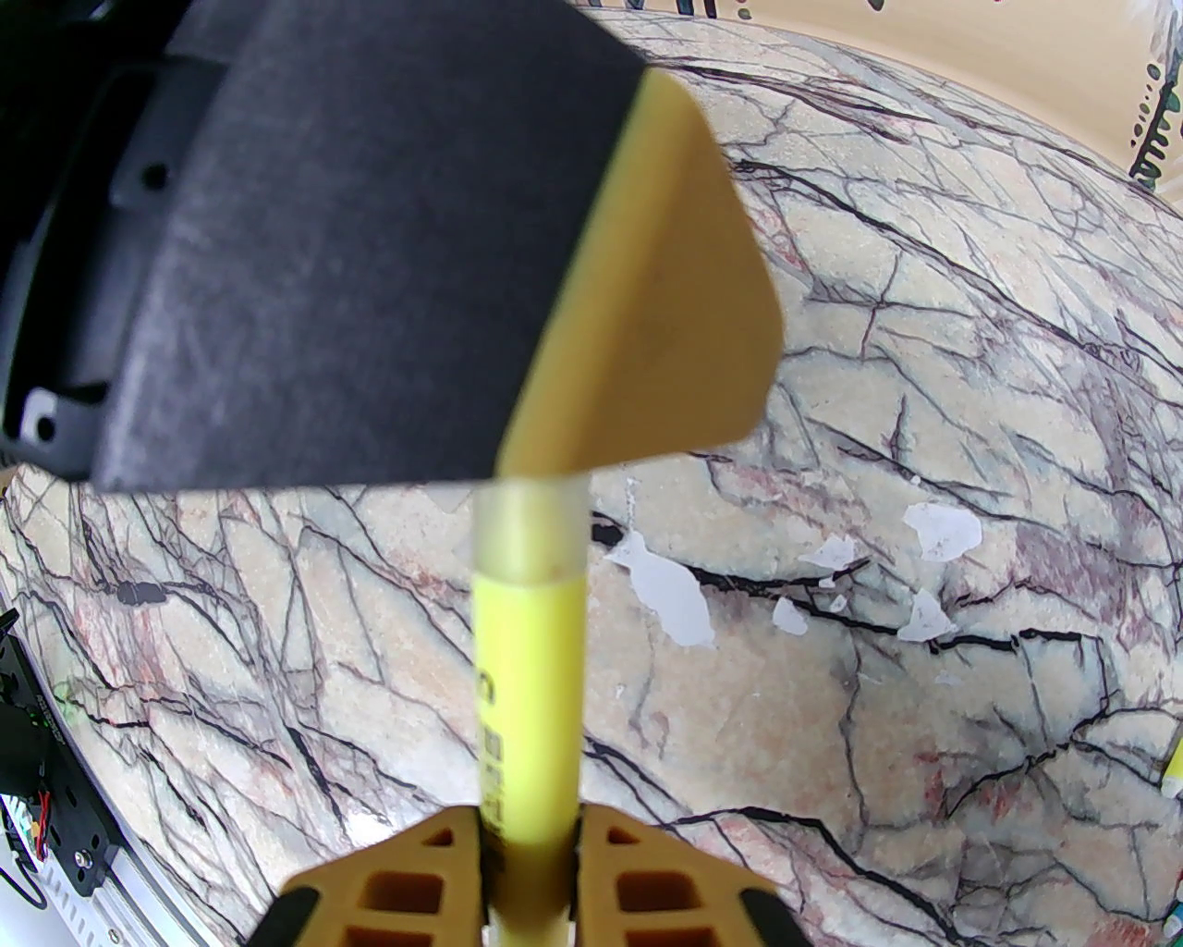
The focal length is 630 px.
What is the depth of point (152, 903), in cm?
21.4
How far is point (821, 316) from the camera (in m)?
0.252
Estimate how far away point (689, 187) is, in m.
0.045
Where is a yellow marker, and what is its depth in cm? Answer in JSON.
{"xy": [528, 524], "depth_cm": 6.9}
